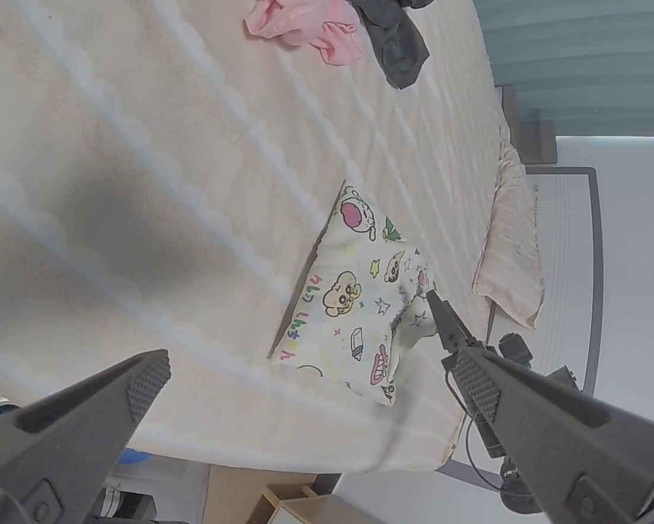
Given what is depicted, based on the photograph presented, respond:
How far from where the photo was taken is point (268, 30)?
19.4 cm

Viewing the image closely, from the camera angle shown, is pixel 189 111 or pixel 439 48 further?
pixel 439 48

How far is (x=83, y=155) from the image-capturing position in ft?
0.44

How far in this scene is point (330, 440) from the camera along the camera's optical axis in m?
0.39

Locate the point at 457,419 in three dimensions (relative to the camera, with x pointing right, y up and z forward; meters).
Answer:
(0.469, -0.582, 1.035)

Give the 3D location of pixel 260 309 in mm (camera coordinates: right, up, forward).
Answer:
(-55, -41, 259)

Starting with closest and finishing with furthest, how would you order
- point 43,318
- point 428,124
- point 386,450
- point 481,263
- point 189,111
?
1. point 43,318
2. point 189,111
3. point 428,124
4. point 386,450
5. point 481,263

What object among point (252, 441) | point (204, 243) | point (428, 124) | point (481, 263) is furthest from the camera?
point (481, 263)

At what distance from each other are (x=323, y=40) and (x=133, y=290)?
277mm

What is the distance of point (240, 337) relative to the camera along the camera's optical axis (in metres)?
0.25

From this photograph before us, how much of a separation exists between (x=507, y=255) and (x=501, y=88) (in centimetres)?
113.8

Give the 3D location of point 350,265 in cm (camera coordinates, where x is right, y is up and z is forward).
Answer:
(2.2, -0.3, 29.2)

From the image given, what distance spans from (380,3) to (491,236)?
2.834ft

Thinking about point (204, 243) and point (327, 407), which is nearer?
point (204, 243)

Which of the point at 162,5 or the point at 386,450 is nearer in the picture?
the point at 162,5

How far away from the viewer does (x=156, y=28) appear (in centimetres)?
14.6

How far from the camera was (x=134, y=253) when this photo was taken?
17.0 centimetres

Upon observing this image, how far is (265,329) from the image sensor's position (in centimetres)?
26.7

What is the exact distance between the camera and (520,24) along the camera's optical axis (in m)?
1.04

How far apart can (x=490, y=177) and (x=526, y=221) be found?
0.33m

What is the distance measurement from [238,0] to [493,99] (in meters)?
1.23

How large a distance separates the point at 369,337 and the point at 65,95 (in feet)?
1.08

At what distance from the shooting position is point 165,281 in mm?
189
